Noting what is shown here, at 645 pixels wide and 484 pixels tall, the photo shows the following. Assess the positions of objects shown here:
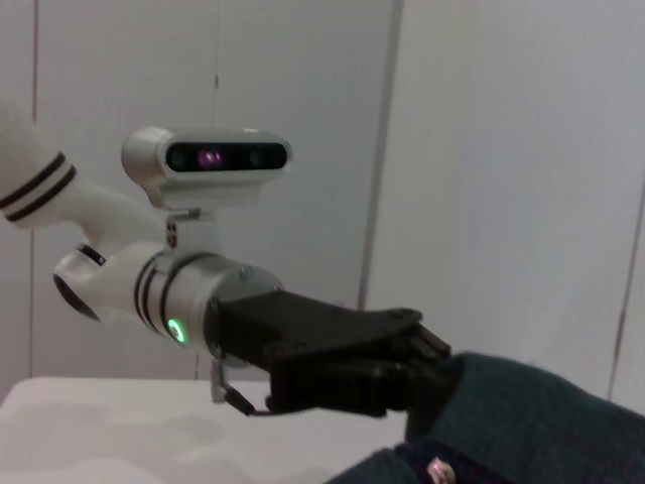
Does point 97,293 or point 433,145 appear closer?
point 97,293

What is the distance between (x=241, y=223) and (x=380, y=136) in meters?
0.306

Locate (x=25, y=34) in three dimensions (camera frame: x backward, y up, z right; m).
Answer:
(-1.020, 0.346, -0.503)

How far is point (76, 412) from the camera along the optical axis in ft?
1.969

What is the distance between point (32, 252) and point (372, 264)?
632 millimetres

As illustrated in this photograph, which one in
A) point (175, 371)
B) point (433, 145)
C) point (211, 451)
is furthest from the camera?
point (175, 371)

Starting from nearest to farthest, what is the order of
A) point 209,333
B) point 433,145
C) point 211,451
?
1. point 209,333
2. point 211,451
3. point 433,145

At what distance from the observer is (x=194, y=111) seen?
1.086 metres

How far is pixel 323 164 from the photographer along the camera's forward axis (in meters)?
1.133

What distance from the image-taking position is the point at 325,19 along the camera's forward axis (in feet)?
3.572

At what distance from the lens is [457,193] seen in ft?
2.751

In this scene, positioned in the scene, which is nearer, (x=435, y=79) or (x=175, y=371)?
(x=435, y=79)

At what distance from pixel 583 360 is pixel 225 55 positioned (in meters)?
0.782

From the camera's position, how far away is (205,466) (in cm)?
54.4

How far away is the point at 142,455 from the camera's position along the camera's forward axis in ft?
1.801

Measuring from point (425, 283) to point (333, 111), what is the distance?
0.388m

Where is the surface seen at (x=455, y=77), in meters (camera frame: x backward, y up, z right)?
(-0.863, 0.234, 0.176)

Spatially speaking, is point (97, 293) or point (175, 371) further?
point (175, 371)

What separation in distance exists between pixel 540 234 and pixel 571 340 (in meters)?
0.119

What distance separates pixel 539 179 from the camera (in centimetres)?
66.5

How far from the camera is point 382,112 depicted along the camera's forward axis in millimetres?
1118

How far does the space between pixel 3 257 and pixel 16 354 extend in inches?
7.79

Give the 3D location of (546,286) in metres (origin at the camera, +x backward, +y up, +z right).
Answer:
(-0.644, -0.045, 0.228)
